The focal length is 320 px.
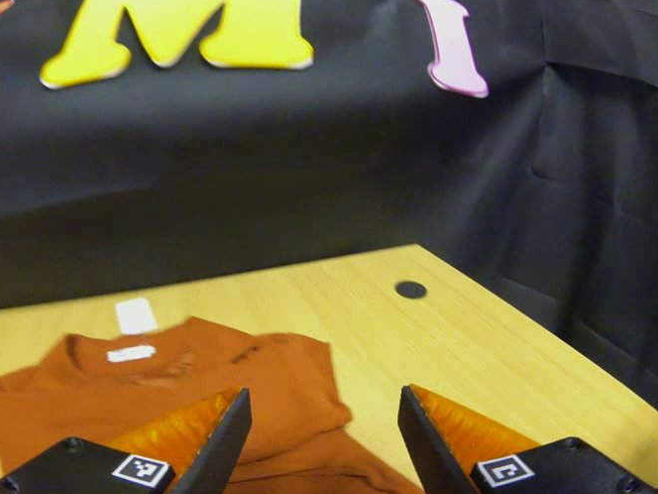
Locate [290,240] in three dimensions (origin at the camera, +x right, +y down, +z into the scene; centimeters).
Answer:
(-6.0, -1.2, 49.4)

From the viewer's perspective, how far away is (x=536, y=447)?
0.204ft

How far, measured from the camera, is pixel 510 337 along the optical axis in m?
0.37

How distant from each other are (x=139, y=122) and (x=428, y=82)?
43.2 centimetres

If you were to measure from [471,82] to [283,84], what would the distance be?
36.0 cm

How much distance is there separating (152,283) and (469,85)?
0.66 meters

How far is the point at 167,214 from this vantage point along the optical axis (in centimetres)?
37.3

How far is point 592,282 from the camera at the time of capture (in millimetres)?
653

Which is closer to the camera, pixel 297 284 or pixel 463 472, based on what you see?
pixel 463 472

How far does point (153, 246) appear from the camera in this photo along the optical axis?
387 mm

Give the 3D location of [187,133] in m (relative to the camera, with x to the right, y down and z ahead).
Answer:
(-0.166, -0.154, 0.328)

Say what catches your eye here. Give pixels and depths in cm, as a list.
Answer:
- black cloth wall (196, 180): 36.7 cm
- sleeve (285, 378): 27.8 cm
- wooden table (493, 348): 35.2 cm
- white label (130, 354): 29.0 cm

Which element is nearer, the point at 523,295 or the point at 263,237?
the point at 263,237

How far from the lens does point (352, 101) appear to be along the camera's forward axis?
1.319 ft

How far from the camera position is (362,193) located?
499mm

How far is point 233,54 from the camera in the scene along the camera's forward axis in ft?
1.00

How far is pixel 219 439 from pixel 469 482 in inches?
3.31

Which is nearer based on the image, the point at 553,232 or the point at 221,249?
the point at 221,249
